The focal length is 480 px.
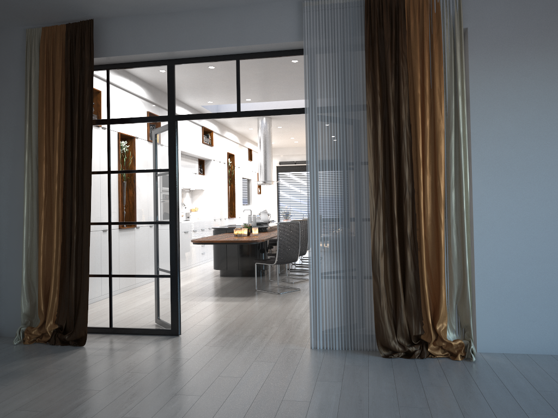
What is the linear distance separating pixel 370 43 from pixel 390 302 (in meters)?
2.18

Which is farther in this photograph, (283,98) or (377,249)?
(283,98)

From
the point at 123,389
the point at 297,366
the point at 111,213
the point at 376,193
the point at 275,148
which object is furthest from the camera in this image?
the point at 275,148

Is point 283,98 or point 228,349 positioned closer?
point 228,349

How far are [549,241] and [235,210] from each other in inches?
395

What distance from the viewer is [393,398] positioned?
121 inches

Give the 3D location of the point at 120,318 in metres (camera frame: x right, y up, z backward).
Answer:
(-1.57, -1.21, -4.80)

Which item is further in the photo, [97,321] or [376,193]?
[97,321]

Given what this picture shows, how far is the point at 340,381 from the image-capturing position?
11.1ft

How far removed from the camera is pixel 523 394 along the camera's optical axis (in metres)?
3.08

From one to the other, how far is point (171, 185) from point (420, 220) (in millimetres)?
2349

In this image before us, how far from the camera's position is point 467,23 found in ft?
13.3

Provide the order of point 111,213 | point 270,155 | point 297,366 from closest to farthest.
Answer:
point 297,366 < point 111,213 < point 270,155

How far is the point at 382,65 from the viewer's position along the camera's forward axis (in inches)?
160

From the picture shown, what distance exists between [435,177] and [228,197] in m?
9.15

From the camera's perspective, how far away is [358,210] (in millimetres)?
4123

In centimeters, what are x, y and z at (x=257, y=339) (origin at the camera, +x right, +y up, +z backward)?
(-20, -134, -451)

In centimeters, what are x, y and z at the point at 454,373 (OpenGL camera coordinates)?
(127, -128, -349)

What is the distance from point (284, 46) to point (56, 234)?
276cm

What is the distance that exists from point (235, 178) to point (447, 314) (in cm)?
1005

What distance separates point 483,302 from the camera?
3.98m

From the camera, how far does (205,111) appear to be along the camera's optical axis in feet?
15.3

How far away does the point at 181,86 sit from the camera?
186 inches
